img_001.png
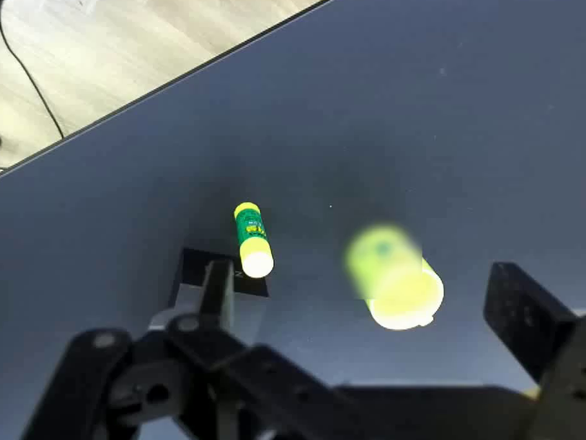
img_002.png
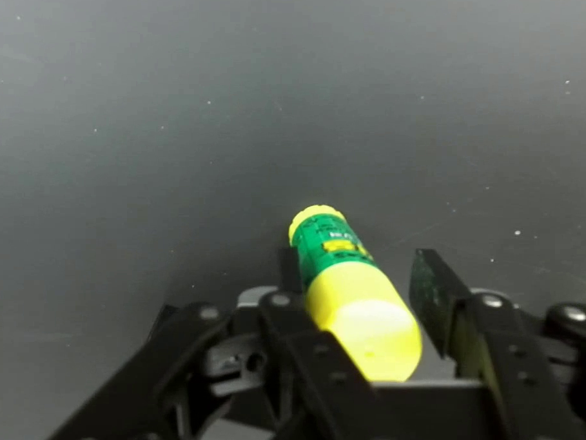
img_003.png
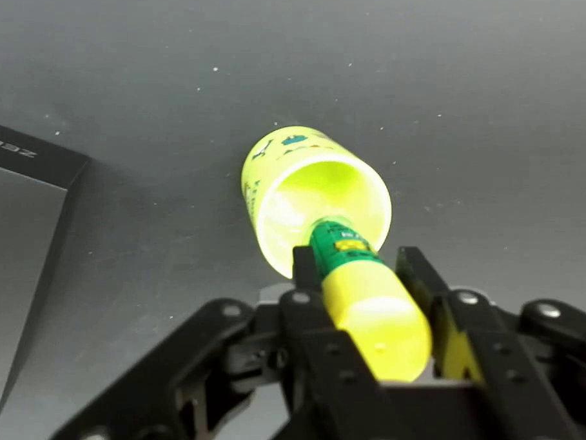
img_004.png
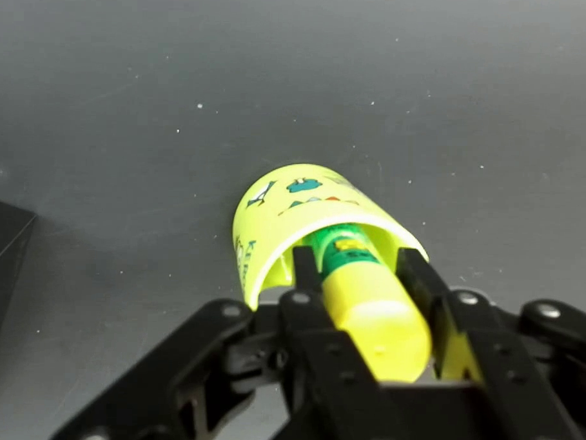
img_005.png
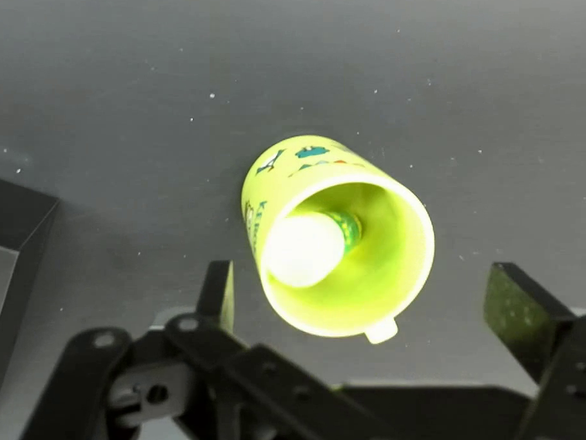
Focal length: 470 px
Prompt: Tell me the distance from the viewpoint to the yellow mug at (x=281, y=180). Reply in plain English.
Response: The yellow mug at (x=281, y=180) lies at roughly 23.3 centimetres from the camera.

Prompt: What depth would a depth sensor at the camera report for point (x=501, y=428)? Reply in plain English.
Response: The depth of point (x=501, y=428) is 8.6 centimetres.

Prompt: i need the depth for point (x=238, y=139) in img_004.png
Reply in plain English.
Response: From where the picture was taken, point (x=238, y=139) in img_004.png is about 27.5 centimetres away.

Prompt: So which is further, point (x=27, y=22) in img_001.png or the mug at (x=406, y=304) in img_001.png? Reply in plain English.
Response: Between point (x=27, y=22) in img_001.png and the mug at (x=406, y=304) in img_001.png, the more distant from the lens is point (x=27, y=22) in img_001.png.

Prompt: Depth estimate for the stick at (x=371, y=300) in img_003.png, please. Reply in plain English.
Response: From where the picture was taken, the stick at (x=371, y=300) in img_003.png is about 13.4 centimetres away.

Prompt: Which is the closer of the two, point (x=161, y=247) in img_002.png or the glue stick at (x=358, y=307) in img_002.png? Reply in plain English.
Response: Of point (x=161, y=247) in img_002.png and the glue stick at (x=358, y=307) in img_002.png, the lower depth value goes to the glue stick at (x=358, y=307) in img_002.png.

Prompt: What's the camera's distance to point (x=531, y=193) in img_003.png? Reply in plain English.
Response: Point (x=531, y=193) in img_003.png is at a depth of 43.9 centimetres.

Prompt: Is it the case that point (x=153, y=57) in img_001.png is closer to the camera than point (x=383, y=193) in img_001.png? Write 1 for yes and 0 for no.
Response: 0

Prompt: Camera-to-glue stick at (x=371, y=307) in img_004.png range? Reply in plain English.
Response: Seen from the camera, the glue stick at (x=371, y=307) in img_004.png lies at a depth of 13.3 centimetres.

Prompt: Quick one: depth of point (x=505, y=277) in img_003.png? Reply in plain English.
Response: Point (x=505, y=277) in img_003.png lies at roughly 46.9 centimetres from the camera.

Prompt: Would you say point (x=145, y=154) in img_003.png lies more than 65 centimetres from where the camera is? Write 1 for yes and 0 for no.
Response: 0

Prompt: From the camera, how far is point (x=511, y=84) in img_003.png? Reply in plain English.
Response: The estimated depth of point (x=511, y=84) in img_003.png from the camera is 39.5 centimetres.

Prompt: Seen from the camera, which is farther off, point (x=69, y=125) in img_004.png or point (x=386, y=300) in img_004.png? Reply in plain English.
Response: Comparing point (x=69, y=125) in img_004.png with point (x=386, y=300) in img_004.png, the object at greater depth is point (x=69, y=125) in img_004.png.

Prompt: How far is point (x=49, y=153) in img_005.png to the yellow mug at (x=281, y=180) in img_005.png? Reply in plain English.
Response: The distance separating point (x=49, y=153) in img_005.png and the yellow mug at (x=281, y=180) in img_005.png is roughly 14.3 centimetres.

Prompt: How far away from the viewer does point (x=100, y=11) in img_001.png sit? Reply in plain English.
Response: The estimated depth of point (x=100, y=11) in img_001.png from the camera is 109.2 centimetres.

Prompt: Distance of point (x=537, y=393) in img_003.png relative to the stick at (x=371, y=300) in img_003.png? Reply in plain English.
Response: The vector from the stick at (x=371, y=300) in img_003.png to point (x=537, y=393) in img_003.png has a length of 5.4 centimetres.

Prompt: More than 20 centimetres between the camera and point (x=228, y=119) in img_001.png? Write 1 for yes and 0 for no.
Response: 1

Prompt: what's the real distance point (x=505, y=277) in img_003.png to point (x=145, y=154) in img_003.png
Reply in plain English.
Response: From point (x=505, y=277) in img_003.png to point (x=145, y=154) in img_003.png it is 35.5 centimetres.

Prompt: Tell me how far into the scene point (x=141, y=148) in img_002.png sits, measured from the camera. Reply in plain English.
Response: The camera depth at point (x=141, y=148) in img_002.png is 22.4 centimetres.

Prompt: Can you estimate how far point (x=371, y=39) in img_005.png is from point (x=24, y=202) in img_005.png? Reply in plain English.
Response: The distance separating point (x=24, y=202) in img_005.png and point (x=371, y=39) in img_005.png is roughly 22.1 centimetres.

